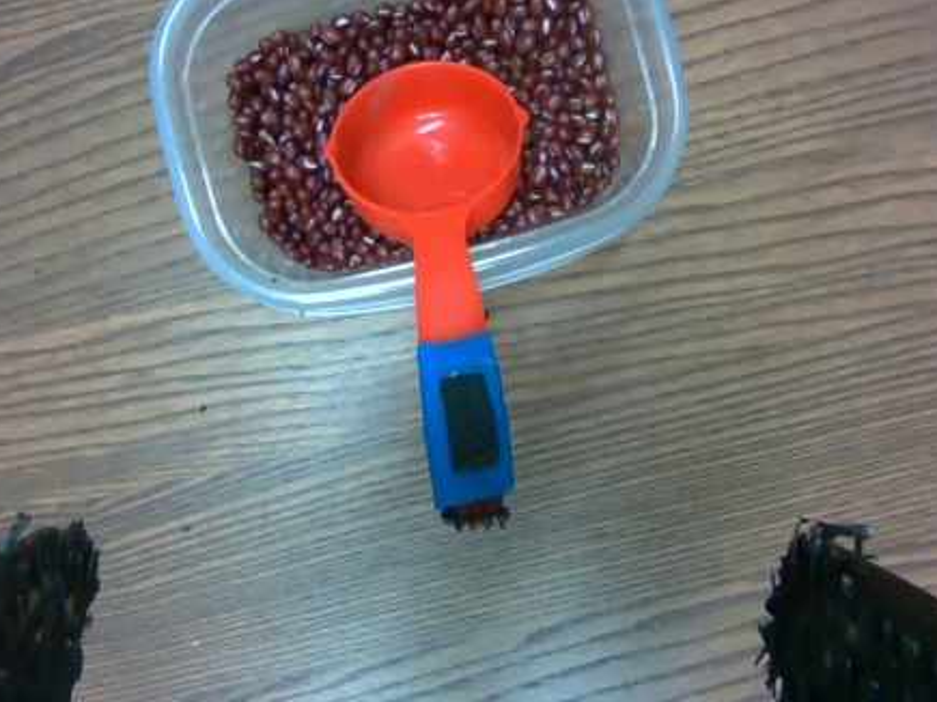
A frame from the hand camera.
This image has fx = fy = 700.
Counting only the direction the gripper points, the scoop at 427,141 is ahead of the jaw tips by 18.4cm.
